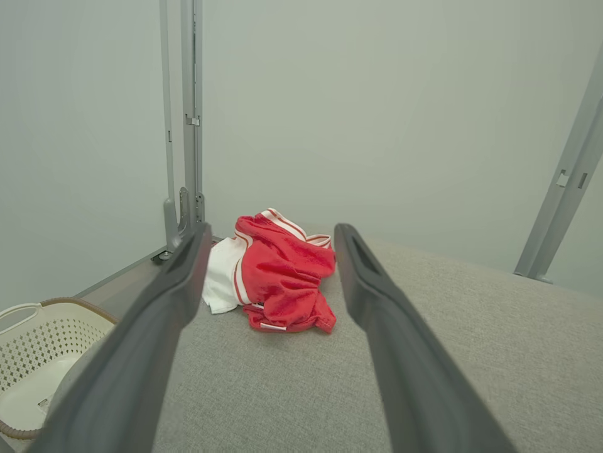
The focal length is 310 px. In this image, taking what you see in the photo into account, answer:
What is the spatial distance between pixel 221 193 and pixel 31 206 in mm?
554

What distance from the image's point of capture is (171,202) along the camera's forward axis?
3.164 ft

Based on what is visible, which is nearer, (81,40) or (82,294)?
(81,40)

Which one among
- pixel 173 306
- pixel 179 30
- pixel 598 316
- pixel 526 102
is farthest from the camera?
pixel 179 30

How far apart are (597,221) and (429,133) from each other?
40.9cm

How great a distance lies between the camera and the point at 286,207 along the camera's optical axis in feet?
3.156

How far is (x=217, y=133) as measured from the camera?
946 mm

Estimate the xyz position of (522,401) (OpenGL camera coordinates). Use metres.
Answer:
(0.198, -0.157, -0.299)

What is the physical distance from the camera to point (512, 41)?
0.662 metres

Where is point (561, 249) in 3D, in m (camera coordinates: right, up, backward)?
(0.606, -0.053, -0.783)

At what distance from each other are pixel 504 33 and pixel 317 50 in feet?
1.303

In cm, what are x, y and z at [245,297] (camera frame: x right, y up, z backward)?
(-6.2, -7.8, -33.9)

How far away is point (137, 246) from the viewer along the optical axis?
88.2cm

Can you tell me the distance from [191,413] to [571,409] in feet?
1.100

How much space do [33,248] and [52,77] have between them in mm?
348

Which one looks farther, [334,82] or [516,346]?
[334,82]

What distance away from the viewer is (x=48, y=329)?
1.893ft

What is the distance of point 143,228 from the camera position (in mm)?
888

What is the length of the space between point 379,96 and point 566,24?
14.48 inches

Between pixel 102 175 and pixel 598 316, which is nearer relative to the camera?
pixel 598 316

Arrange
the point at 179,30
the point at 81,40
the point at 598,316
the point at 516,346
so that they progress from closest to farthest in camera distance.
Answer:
1. the point at 516,346
2. the point at 598,316
3. the point at 81,40
4. the point at 179,30

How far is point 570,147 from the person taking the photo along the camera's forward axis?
701 mm

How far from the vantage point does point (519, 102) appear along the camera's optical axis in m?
0.696
